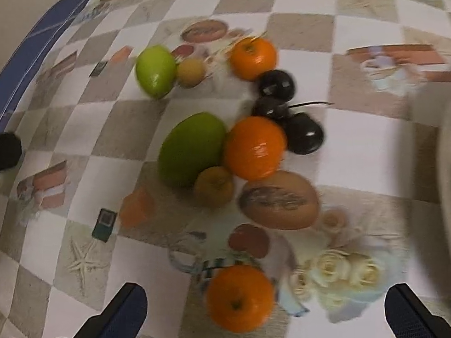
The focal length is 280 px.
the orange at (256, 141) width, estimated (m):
0.035
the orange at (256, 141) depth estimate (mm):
159
